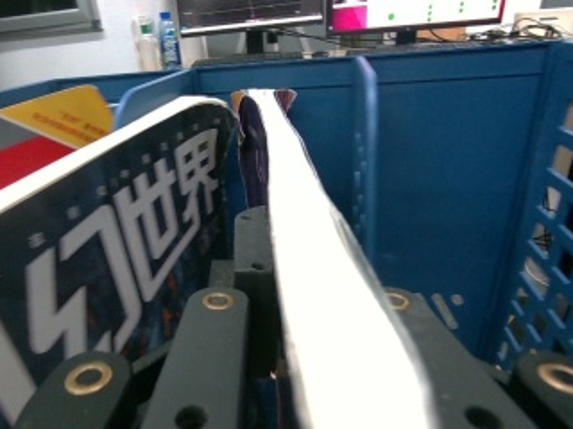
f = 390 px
- sensor-to-pixel [529, 267] distance: 20.2 cm
- pixel [79, 220] observed depth: 9.3 cm
- pixel [564, 106] to pixel [144, 285] straight line: 18.0 cm
- d_depth(pixel [351, 185], pixel [144, 285]): 8.5 cm
- front-most of pixel [403, 190], pixel [113, 324]: pixel [113, 324]
- pixel [351, 185]–pixel [403, 190] distance: 2.7 cm
- pixel [564, 106] z-depth: 17.1 cm
